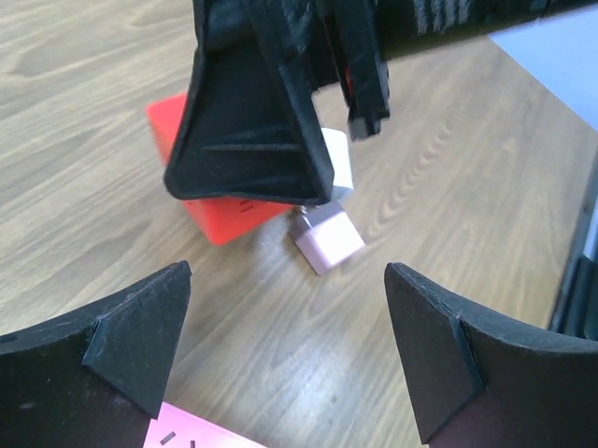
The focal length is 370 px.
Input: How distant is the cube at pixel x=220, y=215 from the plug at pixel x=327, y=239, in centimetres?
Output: 10.9cm
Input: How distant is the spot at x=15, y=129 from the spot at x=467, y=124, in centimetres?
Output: 43.9cm
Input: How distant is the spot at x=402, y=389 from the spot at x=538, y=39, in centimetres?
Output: 55.8cm
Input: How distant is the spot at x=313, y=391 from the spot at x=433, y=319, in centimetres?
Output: 17.1cm
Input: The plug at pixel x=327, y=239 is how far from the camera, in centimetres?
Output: 26.6cm
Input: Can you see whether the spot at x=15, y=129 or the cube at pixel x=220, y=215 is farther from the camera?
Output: The spot at x=15, y=129
